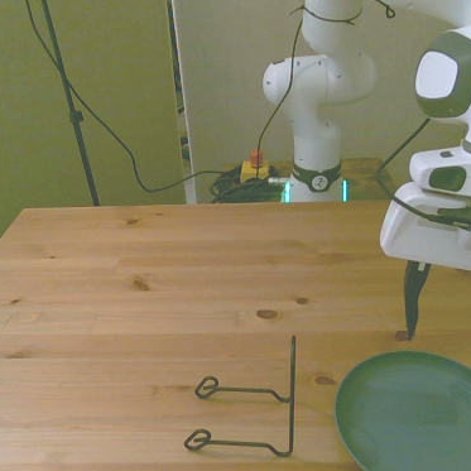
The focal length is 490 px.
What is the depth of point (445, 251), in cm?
49.0
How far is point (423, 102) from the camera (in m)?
0.503
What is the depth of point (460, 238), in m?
0.482
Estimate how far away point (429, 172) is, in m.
0.452
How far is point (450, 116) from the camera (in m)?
0.483
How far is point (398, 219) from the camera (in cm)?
48.3
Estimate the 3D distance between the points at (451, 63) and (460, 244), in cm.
17.3
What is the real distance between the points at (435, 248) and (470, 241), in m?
0.033
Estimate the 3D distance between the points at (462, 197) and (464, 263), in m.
0.072
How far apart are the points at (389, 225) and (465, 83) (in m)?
0.146
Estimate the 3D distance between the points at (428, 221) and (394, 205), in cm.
3.8
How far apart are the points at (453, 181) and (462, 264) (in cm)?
9.3
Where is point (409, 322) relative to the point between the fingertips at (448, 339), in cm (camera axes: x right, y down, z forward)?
-4.7, -2.0, -1.0
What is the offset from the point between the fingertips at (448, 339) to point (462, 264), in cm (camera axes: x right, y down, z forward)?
-0.8, -8.5, -5.3
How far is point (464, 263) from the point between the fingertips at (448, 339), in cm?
10.2
